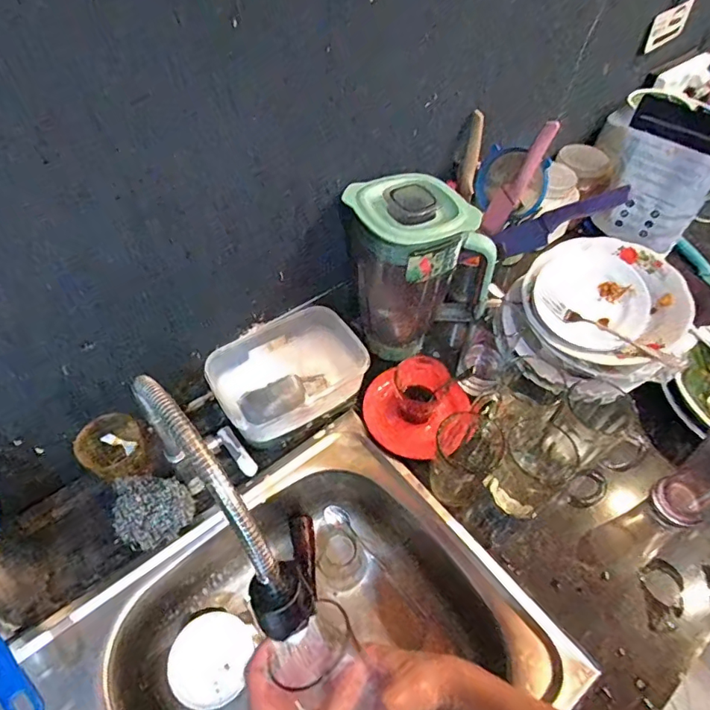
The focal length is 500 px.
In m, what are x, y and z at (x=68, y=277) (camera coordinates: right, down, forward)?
(-0.289, -0.079, 0.496)

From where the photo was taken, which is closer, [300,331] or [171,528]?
[171,528]

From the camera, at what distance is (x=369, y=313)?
0.72 m

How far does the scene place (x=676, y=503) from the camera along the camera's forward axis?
2.077 ft

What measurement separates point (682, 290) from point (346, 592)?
61.8cm

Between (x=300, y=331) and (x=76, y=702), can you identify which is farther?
(x=300, y=331)

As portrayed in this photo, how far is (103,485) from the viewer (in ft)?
1.96

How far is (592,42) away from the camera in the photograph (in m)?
0.80

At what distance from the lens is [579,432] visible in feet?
1.96

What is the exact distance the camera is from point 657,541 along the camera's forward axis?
24.36 inches

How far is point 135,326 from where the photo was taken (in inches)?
21.97

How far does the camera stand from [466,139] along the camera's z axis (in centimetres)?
70.1

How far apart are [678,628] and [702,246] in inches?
29.19

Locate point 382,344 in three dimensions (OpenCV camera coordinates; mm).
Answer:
(41, -16, 748)

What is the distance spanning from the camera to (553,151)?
0.98 metres

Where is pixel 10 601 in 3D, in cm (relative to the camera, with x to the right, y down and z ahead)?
(-36.3, 25.9, 52.6)

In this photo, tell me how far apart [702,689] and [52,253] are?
1709mm

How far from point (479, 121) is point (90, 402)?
2.054ft

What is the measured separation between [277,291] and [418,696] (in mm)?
480

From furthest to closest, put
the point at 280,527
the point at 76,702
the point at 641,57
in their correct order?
1. the point at 641,57
2. the point at 280,527
3. the point at 76,702

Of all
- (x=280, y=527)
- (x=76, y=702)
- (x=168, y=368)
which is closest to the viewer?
(x=76, y=702)

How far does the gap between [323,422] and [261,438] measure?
87 mm

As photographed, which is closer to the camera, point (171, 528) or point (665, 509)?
point (171, 528)
